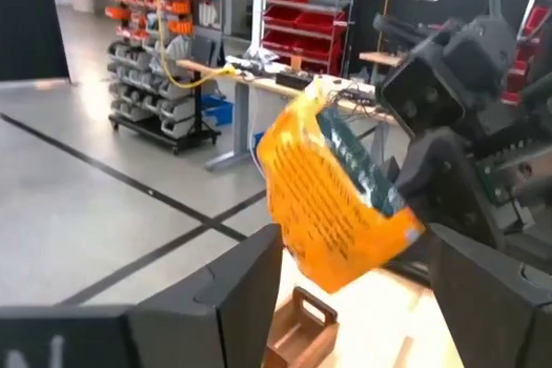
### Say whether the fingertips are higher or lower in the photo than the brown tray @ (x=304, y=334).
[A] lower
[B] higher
[B] higher

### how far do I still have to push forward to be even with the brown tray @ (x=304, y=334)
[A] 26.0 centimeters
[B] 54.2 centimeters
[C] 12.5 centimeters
[A] 26.0 centimeters

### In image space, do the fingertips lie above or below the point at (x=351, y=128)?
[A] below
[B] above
[A] below

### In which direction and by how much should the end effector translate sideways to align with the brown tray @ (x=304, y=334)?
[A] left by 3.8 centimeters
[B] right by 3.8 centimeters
[A] left by 3.8 centimeters

